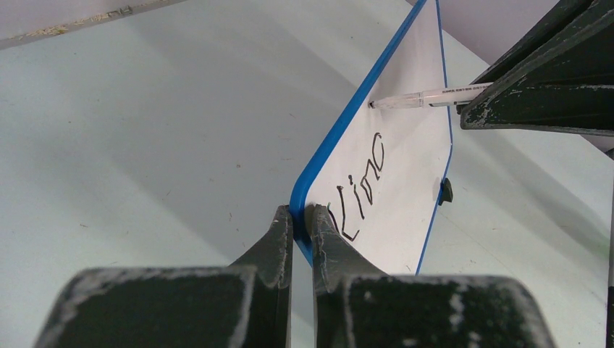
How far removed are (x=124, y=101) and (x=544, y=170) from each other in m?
0.63

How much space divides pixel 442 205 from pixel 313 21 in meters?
0.36

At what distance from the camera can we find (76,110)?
12.07 inches

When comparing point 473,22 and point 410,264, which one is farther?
point 473,22

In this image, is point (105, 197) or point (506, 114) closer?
point (506, 114)

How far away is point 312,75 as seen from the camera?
1.479ft

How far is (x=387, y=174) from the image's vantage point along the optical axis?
0.745ft

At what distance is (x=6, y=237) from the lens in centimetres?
23.7

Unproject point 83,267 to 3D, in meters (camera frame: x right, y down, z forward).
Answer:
(-0.179, 0.074, 0.244)

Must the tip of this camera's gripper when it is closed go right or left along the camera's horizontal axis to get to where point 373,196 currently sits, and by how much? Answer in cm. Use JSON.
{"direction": "right", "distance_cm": 4.4}

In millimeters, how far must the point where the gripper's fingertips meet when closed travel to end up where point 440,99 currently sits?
106

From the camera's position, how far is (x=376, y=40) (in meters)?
0.56

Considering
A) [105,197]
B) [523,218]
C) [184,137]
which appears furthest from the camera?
[523,218]

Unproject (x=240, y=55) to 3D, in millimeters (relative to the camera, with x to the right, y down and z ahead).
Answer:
(-95, -163, 425)

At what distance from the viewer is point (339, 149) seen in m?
0.16

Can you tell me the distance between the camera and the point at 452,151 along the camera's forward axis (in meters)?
0.47

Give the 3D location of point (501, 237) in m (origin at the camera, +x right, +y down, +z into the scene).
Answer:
(0.253, 0.083, 0.407)

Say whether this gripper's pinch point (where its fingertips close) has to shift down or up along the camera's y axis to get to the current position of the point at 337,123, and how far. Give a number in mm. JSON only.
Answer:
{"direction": "up", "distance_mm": 46}

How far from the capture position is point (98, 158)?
29.1 cm

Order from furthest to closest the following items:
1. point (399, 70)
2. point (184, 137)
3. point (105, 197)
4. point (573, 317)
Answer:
point (573, 317) > point (184, 137) > point (105, 197) > point (399, 70)

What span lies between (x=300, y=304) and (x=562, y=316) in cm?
33.3

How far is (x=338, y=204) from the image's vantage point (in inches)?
6.56

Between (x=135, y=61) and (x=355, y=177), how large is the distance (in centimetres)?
32.0

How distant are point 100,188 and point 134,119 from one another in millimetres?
84

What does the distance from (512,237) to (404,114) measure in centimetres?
28.6

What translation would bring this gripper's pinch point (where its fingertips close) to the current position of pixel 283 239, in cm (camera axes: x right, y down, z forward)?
(-0.7, 0.2, -5.0)

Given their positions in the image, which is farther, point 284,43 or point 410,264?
point 284,43
